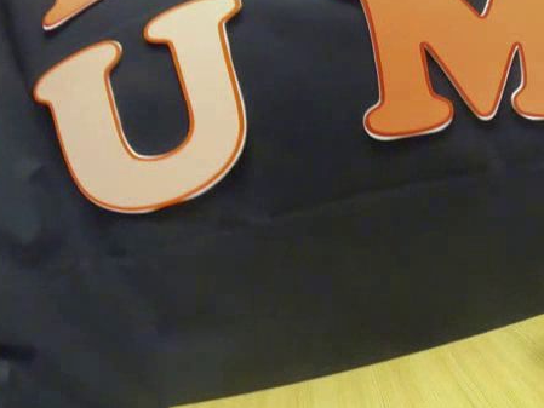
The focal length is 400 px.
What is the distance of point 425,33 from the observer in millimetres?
437

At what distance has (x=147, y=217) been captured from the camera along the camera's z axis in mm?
516

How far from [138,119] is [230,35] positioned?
162 millimetres

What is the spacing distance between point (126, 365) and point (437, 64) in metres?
0.687

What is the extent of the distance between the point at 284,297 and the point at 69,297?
340 millimetres

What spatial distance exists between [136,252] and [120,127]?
7.70 inches

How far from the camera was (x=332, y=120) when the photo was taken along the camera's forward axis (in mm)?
478

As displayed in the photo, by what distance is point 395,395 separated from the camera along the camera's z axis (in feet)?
1.517

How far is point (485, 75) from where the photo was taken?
1.458 feet

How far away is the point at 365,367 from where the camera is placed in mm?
559

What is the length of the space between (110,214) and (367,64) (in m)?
0.399

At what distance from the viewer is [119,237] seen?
0.526 meters

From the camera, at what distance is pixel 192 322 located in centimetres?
55.5

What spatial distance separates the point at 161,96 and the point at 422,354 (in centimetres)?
58.4

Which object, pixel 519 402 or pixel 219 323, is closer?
pixel 519 402

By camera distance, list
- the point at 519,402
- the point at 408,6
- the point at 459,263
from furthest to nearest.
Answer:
the point at 459,263 > the point at 408,6 > the point at 519,402

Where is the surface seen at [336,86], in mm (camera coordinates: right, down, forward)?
(70, -170, 466)

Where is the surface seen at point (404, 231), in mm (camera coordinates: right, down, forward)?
(179, 40, 508)

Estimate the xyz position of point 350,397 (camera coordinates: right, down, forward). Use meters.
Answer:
(0.106, 0.319, 0.491)

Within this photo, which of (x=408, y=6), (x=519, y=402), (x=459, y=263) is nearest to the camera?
(x=519, y=402)

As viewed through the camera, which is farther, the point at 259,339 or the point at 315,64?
the point at 259,339

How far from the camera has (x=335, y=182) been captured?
19.55 inches

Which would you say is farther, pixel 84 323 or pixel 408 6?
pixel 84 323
